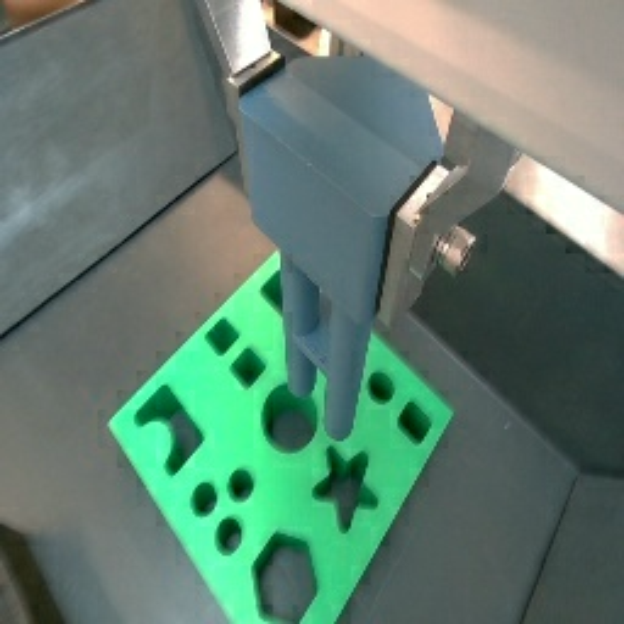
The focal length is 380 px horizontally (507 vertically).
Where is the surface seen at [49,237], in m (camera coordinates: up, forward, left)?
(0.066, 0.446, 0.302)

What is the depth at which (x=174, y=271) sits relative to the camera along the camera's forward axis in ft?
1.560

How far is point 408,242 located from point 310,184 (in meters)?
0.034

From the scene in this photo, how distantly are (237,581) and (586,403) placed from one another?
0.331m

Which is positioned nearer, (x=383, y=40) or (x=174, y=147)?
(x=383, y=40)

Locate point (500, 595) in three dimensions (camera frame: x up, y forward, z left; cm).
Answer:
(-19.0, 33.5, -17.4)

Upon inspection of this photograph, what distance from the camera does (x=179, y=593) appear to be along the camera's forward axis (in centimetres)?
32.6

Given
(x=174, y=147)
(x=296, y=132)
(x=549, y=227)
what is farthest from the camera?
(x=174, y=147)

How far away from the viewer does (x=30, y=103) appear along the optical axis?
43.2 cm

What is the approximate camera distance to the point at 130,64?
19.10 inches

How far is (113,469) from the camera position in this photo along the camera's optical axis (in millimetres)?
369

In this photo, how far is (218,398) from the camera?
0.353m

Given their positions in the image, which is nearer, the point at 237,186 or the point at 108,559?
the point at 108,559

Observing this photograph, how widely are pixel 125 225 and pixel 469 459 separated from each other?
0.458 m

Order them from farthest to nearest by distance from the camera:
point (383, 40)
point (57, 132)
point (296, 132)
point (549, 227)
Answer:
point (57, 132)
point (549, 227)
point (296, 132)
point (383, 40)

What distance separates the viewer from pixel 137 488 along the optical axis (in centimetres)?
36.2

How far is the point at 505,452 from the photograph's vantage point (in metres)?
0.391

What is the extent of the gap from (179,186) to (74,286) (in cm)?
16.5

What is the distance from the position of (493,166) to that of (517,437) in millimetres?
377

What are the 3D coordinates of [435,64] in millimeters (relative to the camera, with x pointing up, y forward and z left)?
(36, 73, -25)

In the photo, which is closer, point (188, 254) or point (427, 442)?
point (427, 442)

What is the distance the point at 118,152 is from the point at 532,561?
573 millimetres

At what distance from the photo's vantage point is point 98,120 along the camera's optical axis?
1.543 feet
